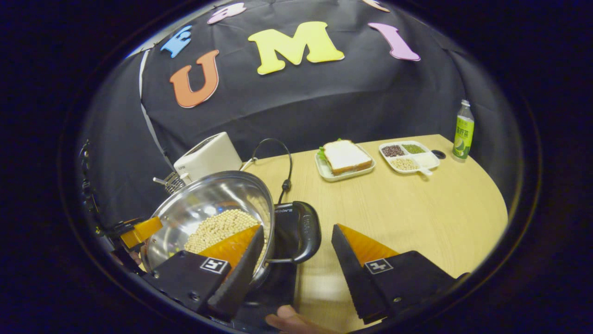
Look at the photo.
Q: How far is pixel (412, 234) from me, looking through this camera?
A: 0.173 m
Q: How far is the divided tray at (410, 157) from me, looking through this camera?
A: 0.321 m
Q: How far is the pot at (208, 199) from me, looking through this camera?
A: 0.260 m
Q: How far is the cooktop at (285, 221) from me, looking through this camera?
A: 0.219 m
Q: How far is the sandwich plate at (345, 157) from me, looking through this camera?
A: 0.370 m
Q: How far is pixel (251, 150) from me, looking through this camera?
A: 0.653 m
